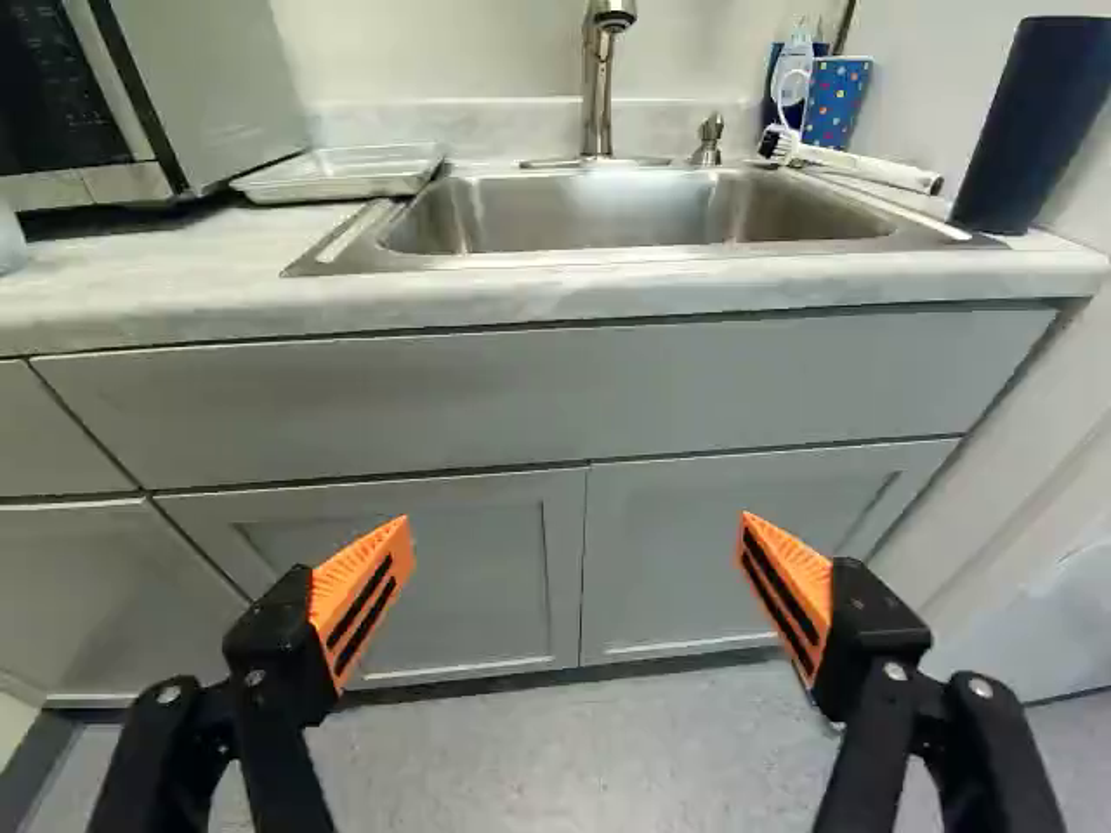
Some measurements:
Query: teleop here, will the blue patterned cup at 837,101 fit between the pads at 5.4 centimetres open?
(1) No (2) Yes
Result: 1
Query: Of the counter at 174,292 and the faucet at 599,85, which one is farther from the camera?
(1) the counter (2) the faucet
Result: 2
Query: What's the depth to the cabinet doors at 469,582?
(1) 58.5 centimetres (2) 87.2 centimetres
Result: 1
